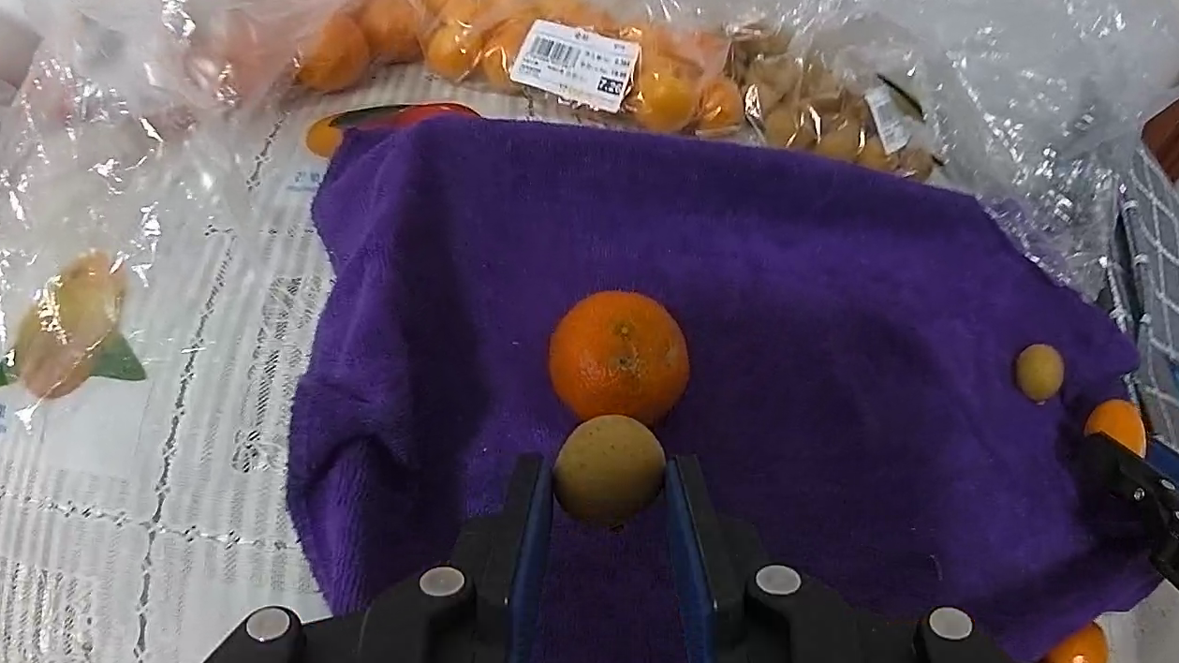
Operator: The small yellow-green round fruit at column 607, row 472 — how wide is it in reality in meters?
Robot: 0.025 meters.
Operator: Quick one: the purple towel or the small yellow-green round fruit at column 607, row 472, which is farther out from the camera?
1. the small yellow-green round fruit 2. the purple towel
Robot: 2. the purple towel
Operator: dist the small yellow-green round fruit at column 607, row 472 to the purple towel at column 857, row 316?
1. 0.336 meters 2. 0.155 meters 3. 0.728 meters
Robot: 2. 0.155 meters
